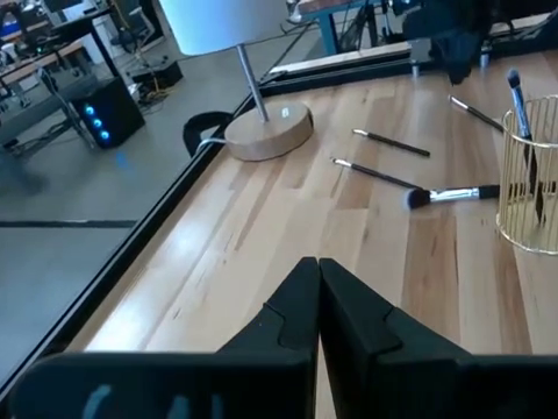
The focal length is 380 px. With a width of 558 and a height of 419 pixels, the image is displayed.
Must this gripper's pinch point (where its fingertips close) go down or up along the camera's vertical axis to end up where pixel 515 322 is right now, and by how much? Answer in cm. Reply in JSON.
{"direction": "down", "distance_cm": 6.1}

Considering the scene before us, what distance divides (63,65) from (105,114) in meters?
0.659

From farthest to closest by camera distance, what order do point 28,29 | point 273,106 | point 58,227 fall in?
point 28,29, point 58,227, point 273,106

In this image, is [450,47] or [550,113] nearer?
[550,113]

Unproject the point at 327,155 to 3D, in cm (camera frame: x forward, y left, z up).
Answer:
(52.7, -6.8, 7.6)

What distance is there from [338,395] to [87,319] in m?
0.399

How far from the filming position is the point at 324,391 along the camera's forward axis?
26.6cm

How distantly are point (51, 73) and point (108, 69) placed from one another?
0.592 m

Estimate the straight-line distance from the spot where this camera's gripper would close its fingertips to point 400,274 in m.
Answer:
0.240

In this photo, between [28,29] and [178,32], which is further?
[28,29]

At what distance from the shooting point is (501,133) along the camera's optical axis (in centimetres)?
44.5

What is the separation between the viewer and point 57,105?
3362 mm

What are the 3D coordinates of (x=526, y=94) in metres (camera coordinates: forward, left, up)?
(0.494, -0.332, 0.154)

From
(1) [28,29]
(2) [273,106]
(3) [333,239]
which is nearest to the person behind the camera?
(3) [333,239]

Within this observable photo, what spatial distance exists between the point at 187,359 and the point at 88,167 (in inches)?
142.13

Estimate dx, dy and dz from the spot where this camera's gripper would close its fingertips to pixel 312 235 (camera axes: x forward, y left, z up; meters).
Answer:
(0.294, -0.023, -0.008)

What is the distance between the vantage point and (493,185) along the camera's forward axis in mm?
368

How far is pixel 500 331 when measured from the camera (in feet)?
0.853

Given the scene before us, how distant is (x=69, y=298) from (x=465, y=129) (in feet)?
6.517

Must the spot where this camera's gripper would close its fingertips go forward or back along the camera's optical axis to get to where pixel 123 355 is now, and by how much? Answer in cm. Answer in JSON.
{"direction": "back", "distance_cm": 7.4}

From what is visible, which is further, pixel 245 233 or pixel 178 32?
pixel 178 32

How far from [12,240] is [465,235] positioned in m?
3.007

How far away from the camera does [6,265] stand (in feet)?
7.655

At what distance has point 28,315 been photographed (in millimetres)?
1871

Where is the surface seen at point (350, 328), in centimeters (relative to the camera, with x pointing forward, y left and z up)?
(7.2, -1.4, -2.3)

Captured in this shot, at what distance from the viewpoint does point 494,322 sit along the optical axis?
26.6 cm

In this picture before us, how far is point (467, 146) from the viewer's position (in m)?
0.444
